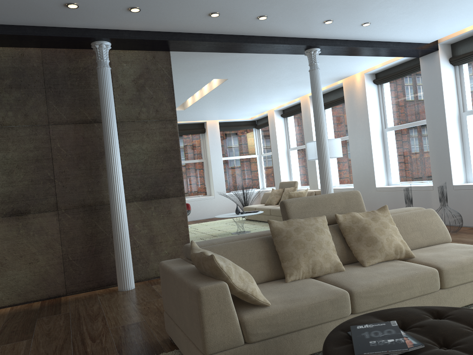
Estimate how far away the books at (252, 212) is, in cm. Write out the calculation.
Edges: (244, 212), (259, 211)
Real size ~ 32.0 cm
Size in the image = sqrt((259 - 244)**2 + (212 - 211)**2) = 15 px
Focal length ~ 410 px
Distance from the camera = focal length * real size / size in the image = 410 * 32.0 / 15 = 874.7 cm
